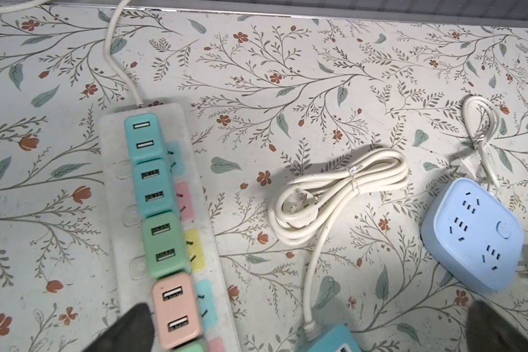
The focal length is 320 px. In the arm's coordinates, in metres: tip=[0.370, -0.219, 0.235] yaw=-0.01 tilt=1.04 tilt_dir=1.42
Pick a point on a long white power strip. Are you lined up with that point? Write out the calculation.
Long white power strip: pixel (208, 227)
Spot straight below the gripper: (248, 342)
Offset right in the picture ~ -0.046 m
Offset up in the picture ~ 0.082 m
Picture right, in the arm's axes = (cos(yaw), sin(yaw)) = (cos(-0.01), sin(-0.01)) = (1.000, -0.010)
Picture up, in the arm's axes = (-sin(yaw), cos(yaw)) = (0.010, 1.000)
Move = offset right * picture right + offset up * picture up = -0.046 * (1.000, -0.010) + 0.082 * (0.010, 1.000) = (-0.045, 0.082) m
New position = tip + move = (0.370, -0.219) + (-0.045, 0.082) = (0.325, -0.137) m
Distance to move = sqrt((-0.045)**2 + 0.082**2) = 0.094 m
Lined up (within 0.02 m)? 0.094 >= 0.02, so no
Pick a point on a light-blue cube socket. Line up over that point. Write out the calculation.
Light-blue cube socket: pixel (473, 233)
Spot straight below the gripper: (248, 342)
Offset right in the picture ~ 0.231 m
Offset up in the picture ~ 0.093 m
Picture right, in the arm's axes = (cos(yaw), sin(yaw)) = (cos(-0.01), sin(-0.01)) = (1.000, -0.010)
Picture up, in the arm's axes = (-sin(yaw), cos(yaw)) = (0.010, 1.000)
Move = offset right * picture right + offset up * picture up = 0.231 * (1.000, -0.010) + 0.093 * (0.010, 1.000) = (0.232, 0.091) m
New position = tip + move = (0.370, -0.219) + (0.232, 0.091) = (0.602, -0.128) m
Distance to move = sqrt(0.232**2 + 0.091**2) = 0.249 m
Already lined up (within 0.02 m)? 0.249 >= 0.02, so no
